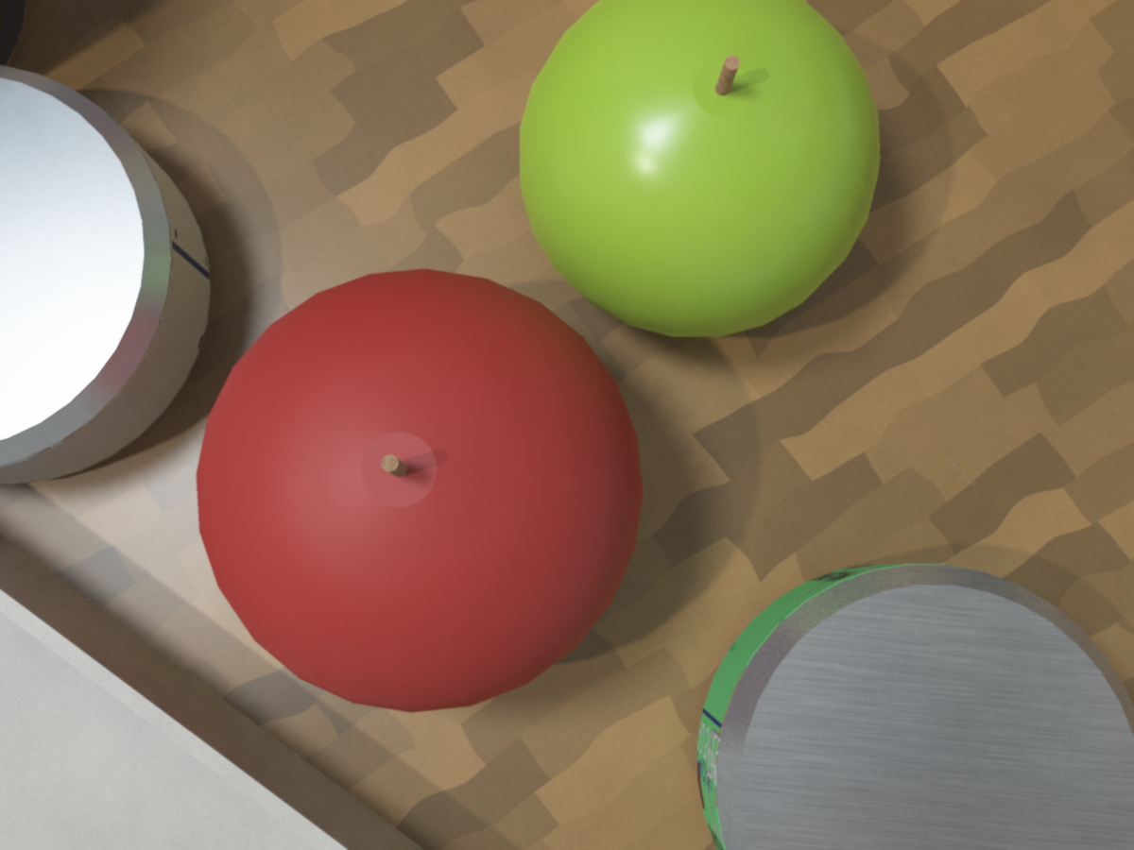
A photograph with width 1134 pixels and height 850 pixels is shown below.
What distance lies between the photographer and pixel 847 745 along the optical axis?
0.21 m

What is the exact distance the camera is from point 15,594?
21.4 cm

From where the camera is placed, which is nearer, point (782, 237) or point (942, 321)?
point (782, 237)

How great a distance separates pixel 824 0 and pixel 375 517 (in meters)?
0.18

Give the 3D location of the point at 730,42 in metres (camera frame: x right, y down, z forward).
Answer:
(0.029, -0.067, 0.193)

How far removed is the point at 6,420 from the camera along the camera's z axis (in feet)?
0.70

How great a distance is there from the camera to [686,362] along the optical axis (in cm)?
25.3

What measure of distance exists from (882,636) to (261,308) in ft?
0.50

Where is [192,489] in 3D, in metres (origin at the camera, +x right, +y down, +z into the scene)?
(-0.084, 0.015, 0.247)

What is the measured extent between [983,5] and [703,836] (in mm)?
206

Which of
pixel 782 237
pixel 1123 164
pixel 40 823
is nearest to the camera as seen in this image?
pixel 782 237

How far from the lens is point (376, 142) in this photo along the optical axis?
0.26 meters

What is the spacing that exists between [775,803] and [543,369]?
0.09 metres

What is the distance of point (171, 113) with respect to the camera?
25.8 cm

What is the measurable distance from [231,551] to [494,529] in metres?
0.04

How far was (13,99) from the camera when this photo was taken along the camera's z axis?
0.22 meters

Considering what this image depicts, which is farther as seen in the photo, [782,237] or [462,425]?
[782,237]

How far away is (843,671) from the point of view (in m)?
0.21

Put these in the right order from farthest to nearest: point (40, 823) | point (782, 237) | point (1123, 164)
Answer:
point (1123, 164)
point (40, 823)
point (782, 237)

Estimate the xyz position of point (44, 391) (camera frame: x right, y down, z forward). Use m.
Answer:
(-0.102, -0.007, 0.214)

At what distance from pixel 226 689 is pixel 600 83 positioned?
0.496ft

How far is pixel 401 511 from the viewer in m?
0.17

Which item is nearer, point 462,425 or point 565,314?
point 462,425
